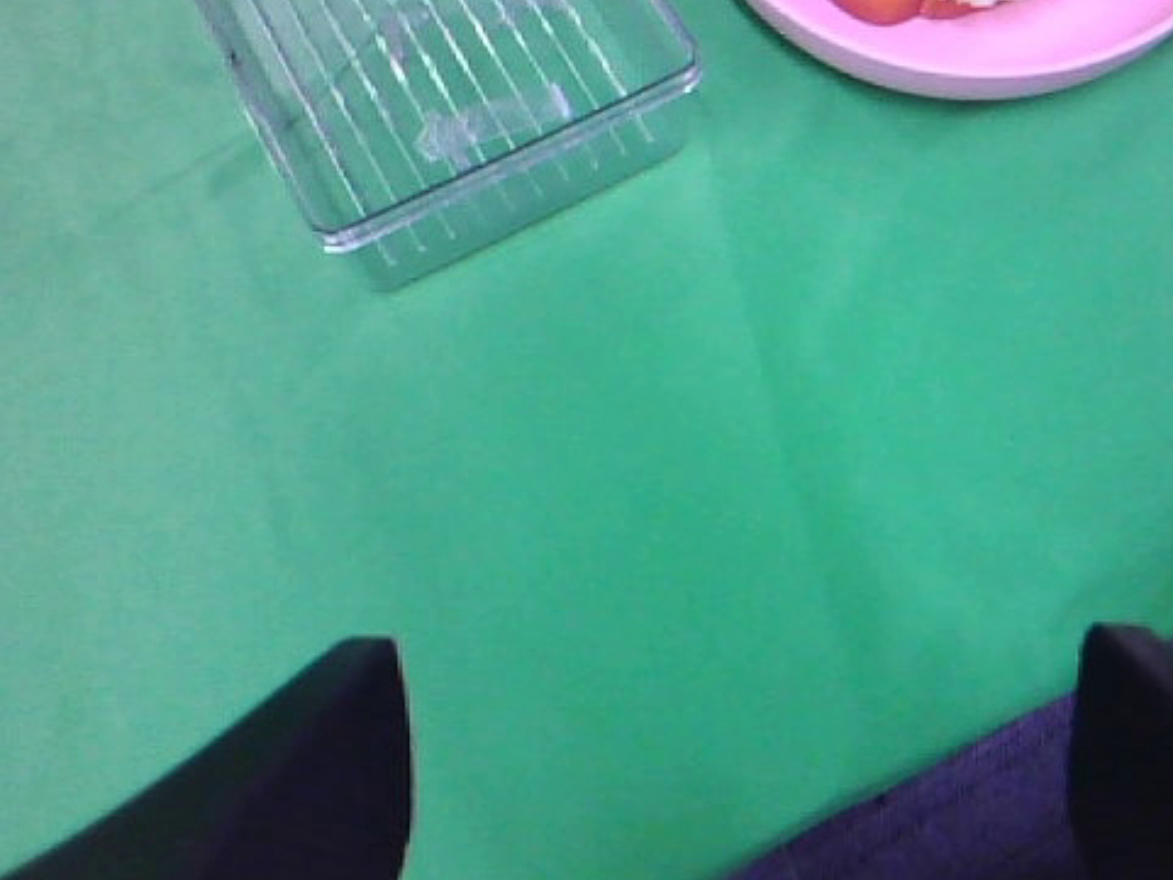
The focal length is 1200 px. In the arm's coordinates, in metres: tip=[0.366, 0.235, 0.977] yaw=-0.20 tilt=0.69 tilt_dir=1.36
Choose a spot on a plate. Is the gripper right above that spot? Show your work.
Plate: pixel (1052, 40)
Going straight down, the gripper lands at: (705, 775)
Gap right in the picture ≈ 0.120 m
Gap up in the picture ≈ 0.255 m
Picture right, in the arm's axes = (cos(yaw), sin(yaw)) = (cos(-0.20), sin(-0.20)) = (0.980, -0.199)
Picture up, in the arm's axes = (-sin(yaw), cos(yaw)) = (0.199, 0.980)
Move = gap right × picture right + gap up × picture up = 0.120 × (0.980, -0.199) + 0.255 × (0.199, 0.980) = (0.168, 0.226) m
Goal = tip + move = (0.366, 0.235) + (0.168, 0.226) = (0.534, 0.461) m
Distance to move = √(0.168² + 0.226²) = 0.282 m
Lined up (within 0.02 m)? 0.282 ≥ 0.02, so no
